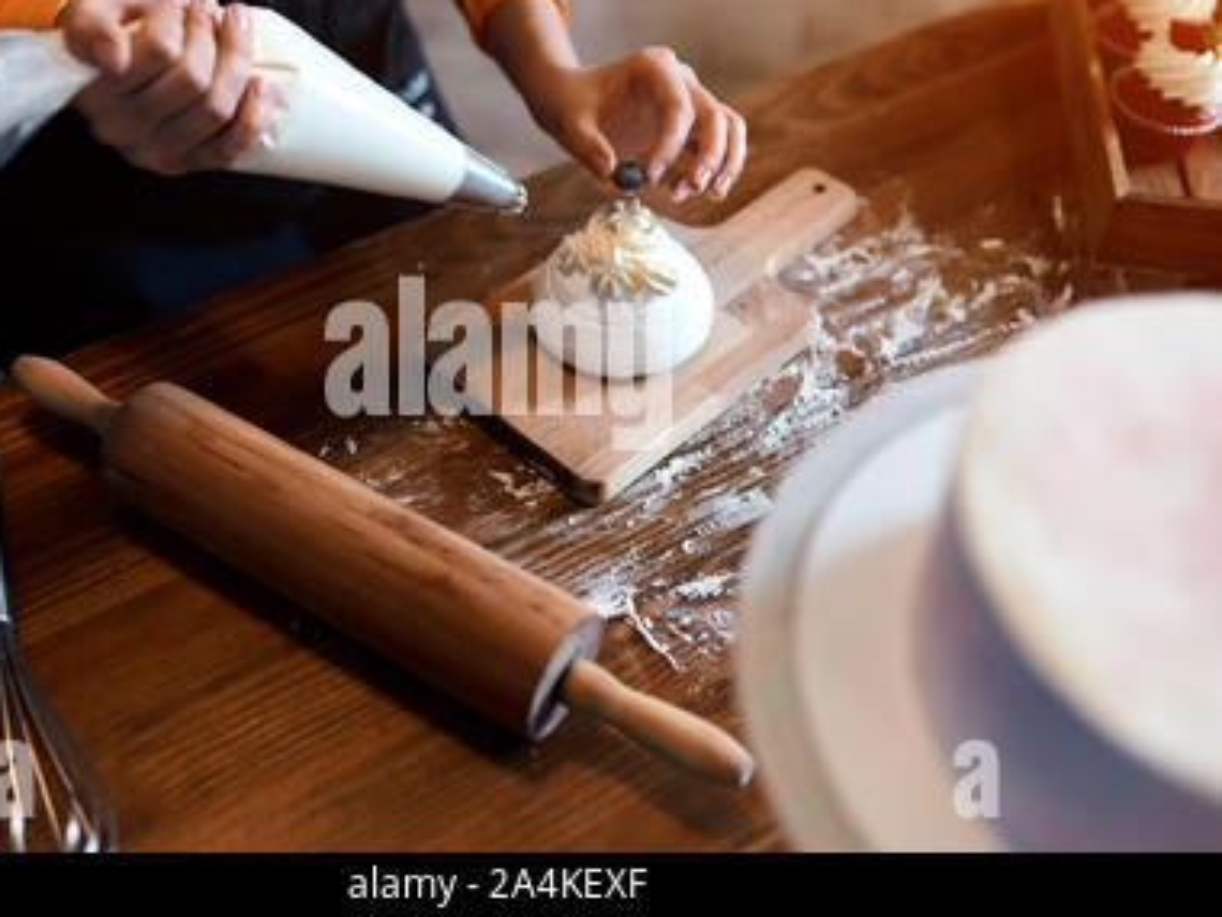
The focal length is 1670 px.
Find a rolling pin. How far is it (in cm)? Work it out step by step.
Pixel: (374, 564)
Opposite edges: (14, 371), (747, 777)
Apparent span = √((747 - 14)² + (777 - 371)²) = 838 px
Physical span ≈ 40.6 cm
Depth = focal length × physical span / apparent span = 1670 × 40.6 / 838 = 80.9 cm
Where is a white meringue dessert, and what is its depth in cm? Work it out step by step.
Pixel: (622, 297)
Opposite edges: (532, 304), (712, 291)
Apparent span = √((712 - 532)² + (304 - 291)²) = 180 px
Physical span ≈ 10.2 cm
Depth = focal length × physical span / apparent span = 1670 × 10.2 / 180 = 94.6 cm
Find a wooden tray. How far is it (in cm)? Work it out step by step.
Pixel: (686, 394)
Opposite edges: (528, 448), (857, 204)
Apparent span = √((857 - 528)² + (448 - 204)²) = 410 px
Physical span ≈ 23.2 cm
Depth = focal length × physical span / apparent span = 1670 × 23.2 / 410 = 94.5 cm
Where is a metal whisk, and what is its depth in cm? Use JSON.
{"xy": [4, 725], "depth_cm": 80.2}
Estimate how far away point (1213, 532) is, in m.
0.45
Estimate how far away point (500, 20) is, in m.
1.12
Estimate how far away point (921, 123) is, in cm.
111.8
